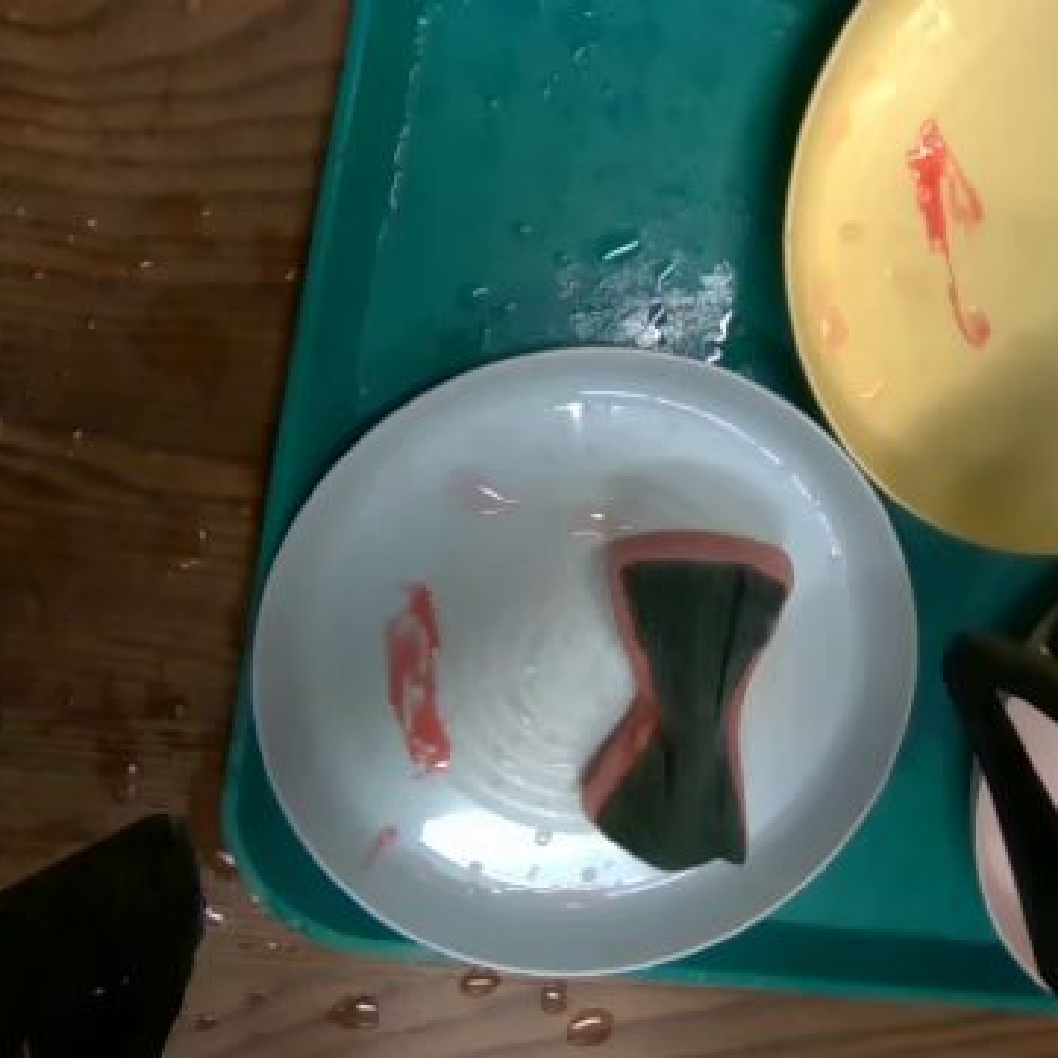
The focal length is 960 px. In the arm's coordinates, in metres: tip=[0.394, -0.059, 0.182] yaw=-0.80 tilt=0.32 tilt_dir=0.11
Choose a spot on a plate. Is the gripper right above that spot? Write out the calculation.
Plate: pixel (580, 445)
Going straight down, the gripper lands at: (534, 521)
Offset right in the picture ≈ 0.013 m
Offset up in the picture ≈ 0.021 m
Picture right, in the arm's axes = (cos(yaw), sin(yaw)) = (cos(-0.80), sin(-0.80)) = (0.697, -0.717)
Picture up, in the arm's axes = (-sin(yaw), cos(yaw)) = (0.717, 0.697)
Move = offset right × picture right + offset up × picture up = 0.013 × (0.697, -0.717) + 0.021 × (0.717, 0.697) = (0.024, 0.005) m
Target = tip + move = (0.394, -0.059) + (0.024, 0.005) = (0.418, -0.054) m
Length of the move = √(0.024² + 0.005²) = 0.025 m
Lined up (within 0.02 m)? 0.025 ≥ 0.02, so no
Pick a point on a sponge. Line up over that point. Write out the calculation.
Sponge: pixel (697, 583)
Going straight down, the gripper lands at: (534, 521)
Offset right in the picture ≈ 0.041 m
Offset up in the picture ≈ -0.014 m
Picture right, in the arm's axes = (cos(yaw), sin(yaw)) = (cos(-0.80), sin(-0.80)) = (0.697, -0.717)
Picture up, in the arm's axes = (-sin(yaw), cos(yaw)) = (0.717, 0.697)
Move = offset right × picture right + offset up × picture up = 0.041 × (0.697, -0.717) + (-0.014) × (0.717, 0.697) = (0.019, -0.039) m
Target = tip + move = (0.394, -0.059) + (0.019, -0.039) = (0.413, -0.098) m
Length of the move = √(0.019² + (-0.039)²) = 0.043 m
Already lined up (within 0.02 m)? 0.043 ≥ 0.02, so no
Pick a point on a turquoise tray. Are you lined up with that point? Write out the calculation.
Turquoise tray: pixel (559, 160)
Going straight down, the gripper lands at: (534, 521)
Offset right in the picture ≈ 0.008 m
Offset up in the picture ≈ 0.096 m
Picture right, in the arm's axes = (cos(yaw), sin(yaw)) = (cos(-0.80), sin(-0.80)) = (0.697, -0.717)
Picture up, in the arm's axes = (-sin(yaw), cos(yaw)) = (0.717, 0.697)
Move = offset right × picture right + offset up × picture up = 0.008 × (0.697, -0.717) + 0.096 × (0.717, 0.697) = (0.074, 0.061) m
Target = tip + move = (0.394, -0.059) + (0.074, 0.061) = (0.468, 0.002) m
Length of the move = √(0.074² + 0.061²) = 0.096 m
Lined up (within 0.02 m)? 0.096 ≥ 0.02, so no
